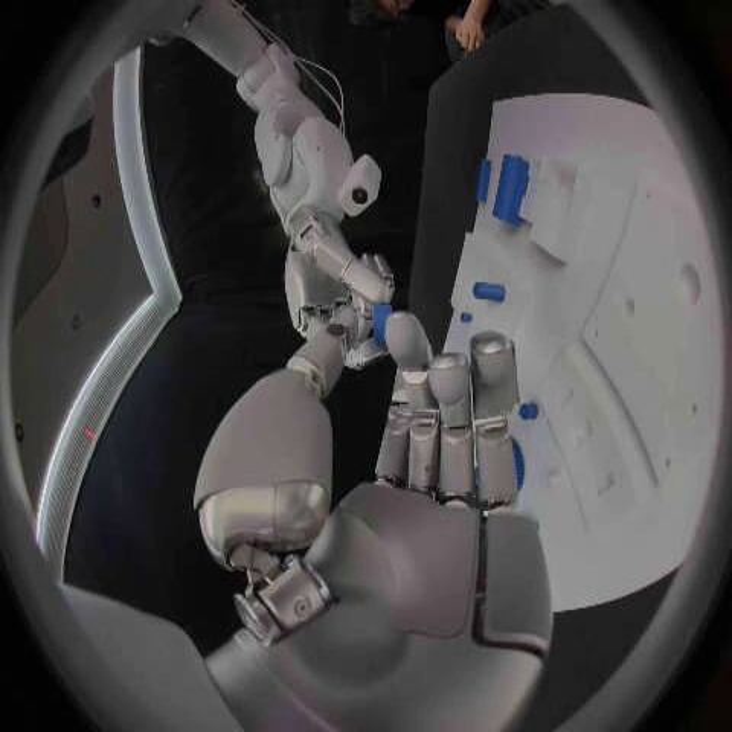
[request] distance from camera to pixel [255, 206] in cm?
[reply] 86.4
[request] What's the as-the-crow-flies distance from pixel [255, 206] to pixel [523, 348] in cm?
[reply] 121.0
[request] Pixel [523, 348] — depth in cm?
[reply] 19.0
[request] Pixel [433, 301] is how far from the camera in cm?
[reply] 51.1
[request] what's the gap in depth from pixel [461, 226] to pixel [218, 293]
(in cm)
[reply] 91.3
